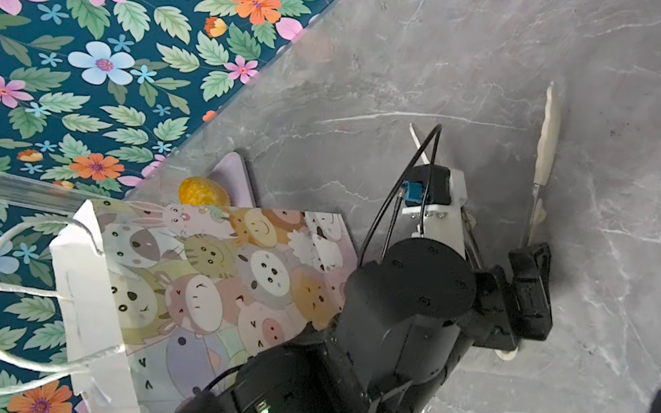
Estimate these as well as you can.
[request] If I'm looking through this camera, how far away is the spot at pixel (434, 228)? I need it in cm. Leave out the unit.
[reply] 33.6
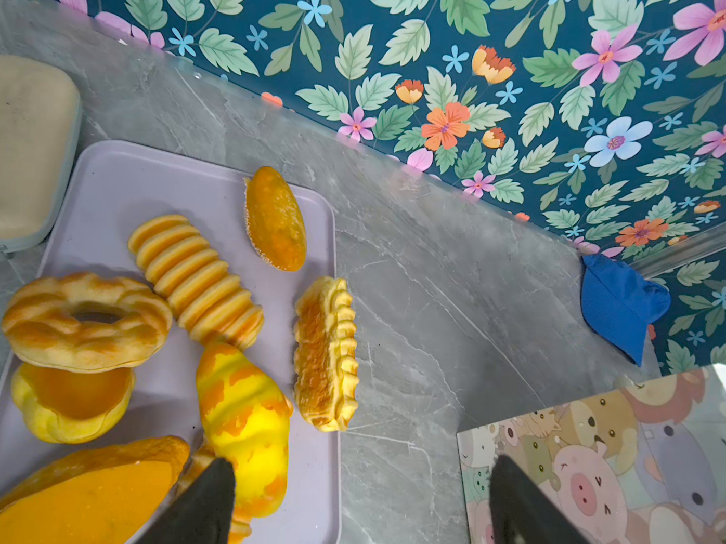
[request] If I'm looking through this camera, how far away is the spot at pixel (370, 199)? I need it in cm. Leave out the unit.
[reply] 51.4
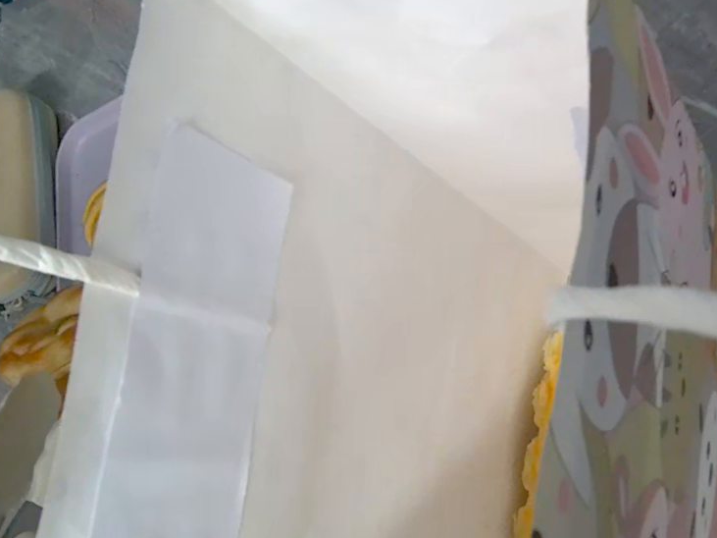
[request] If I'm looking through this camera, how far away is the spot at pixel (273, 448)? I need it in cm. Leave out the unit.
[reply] 20.5
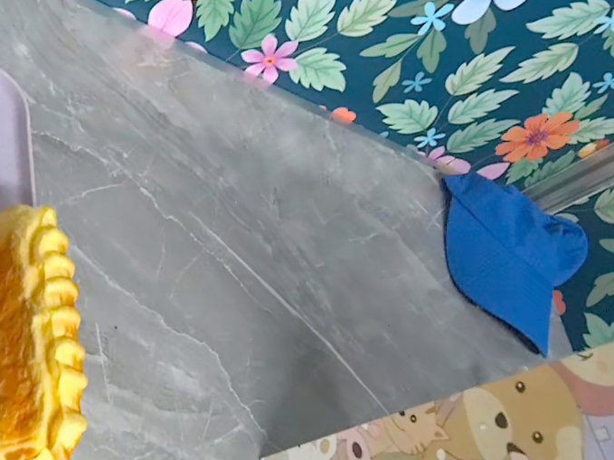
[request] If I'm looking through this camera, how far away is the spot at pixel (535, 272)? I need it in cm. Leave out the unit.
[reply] 77.7
